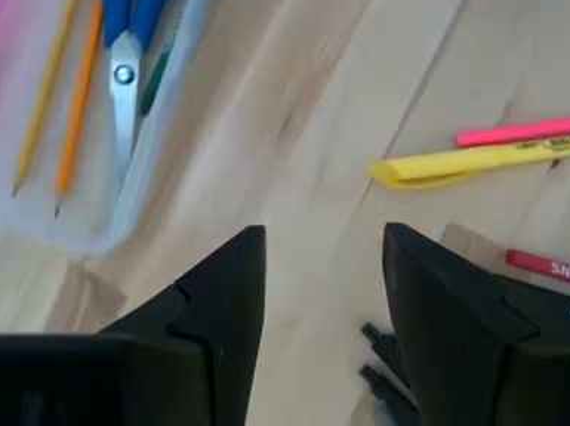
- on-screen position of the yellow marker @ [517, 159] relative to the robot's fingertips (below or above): above
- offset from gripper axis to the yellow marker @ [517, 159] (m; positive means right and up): (0.104, -0.022)
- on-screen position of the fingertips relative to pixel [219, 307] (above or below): above
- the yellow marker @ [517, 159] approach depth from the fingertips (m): 0.125
